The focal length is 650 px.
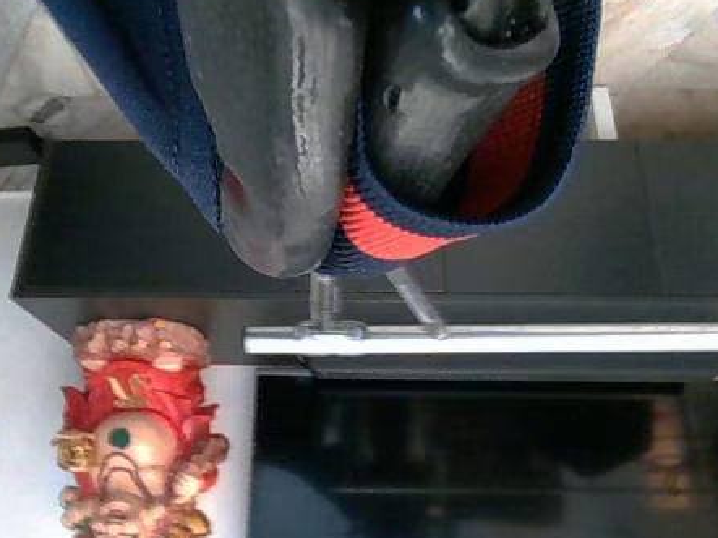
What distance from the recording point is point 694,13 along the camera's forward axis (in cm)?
129.7

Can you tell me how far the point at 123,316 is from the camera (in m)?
1.192

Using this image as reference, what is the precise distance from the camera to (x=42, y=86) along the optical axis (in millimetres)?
1432

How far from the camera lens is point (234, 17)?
9.3 cm

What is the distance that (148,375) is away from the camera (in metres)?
1.193

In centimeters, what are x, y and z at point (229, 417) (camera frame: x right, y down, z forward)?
(-28.8, 32.9, 141.2)

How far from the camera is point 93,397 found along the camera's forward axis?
1.223 m

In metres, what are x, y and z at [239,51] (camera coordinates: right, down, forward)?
(-0.018, -0.033, 0.100)

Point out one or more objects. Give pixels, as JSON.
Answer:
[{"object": "navy-and-red garment", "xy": [454, 216]}]

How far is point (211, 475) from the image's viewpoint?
1175 millimetres

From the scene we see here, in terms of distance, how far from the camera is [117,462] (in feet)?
3.743
